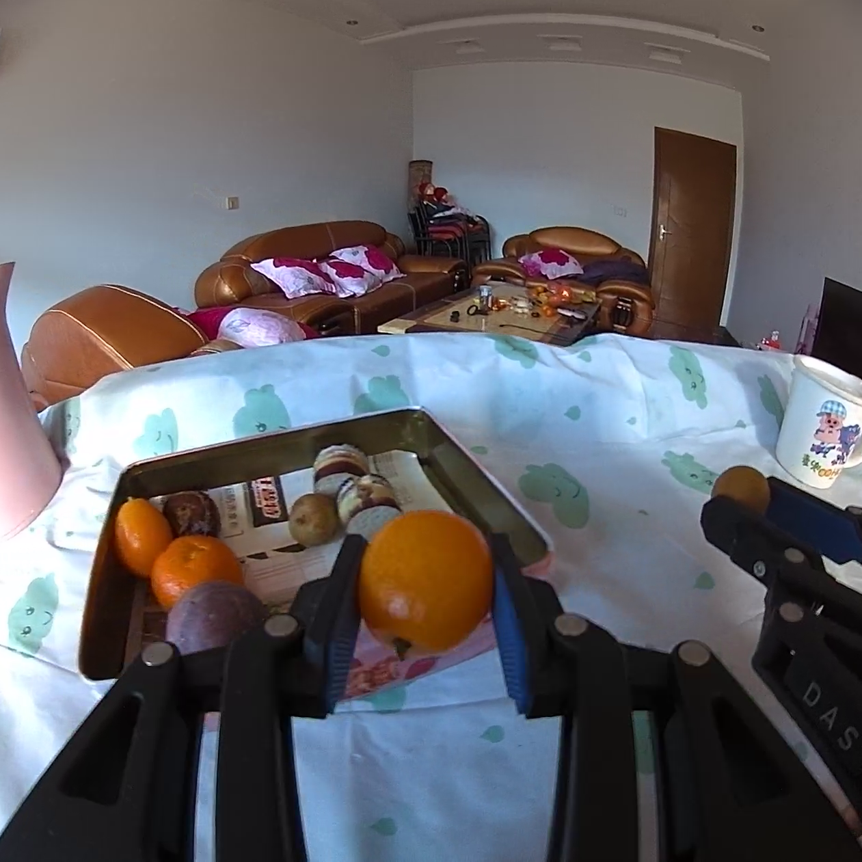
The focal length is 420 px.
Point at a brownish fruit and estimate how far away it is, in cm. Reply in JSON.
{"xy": [313, 519], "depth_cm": 21.4}
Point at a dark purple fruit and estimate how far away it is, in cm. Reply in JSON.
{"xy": [216, 616], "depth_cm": 12.4}
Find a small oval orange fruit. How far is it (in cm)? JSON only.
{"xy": [141, 538], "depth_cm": 17.0}
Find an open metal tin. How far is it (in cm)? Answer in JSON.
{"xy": [315, 430], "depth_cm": 25.2}
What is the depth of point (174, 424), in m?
0.292
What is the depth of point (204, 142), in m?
1.883
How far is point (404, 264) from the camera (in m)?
3.352
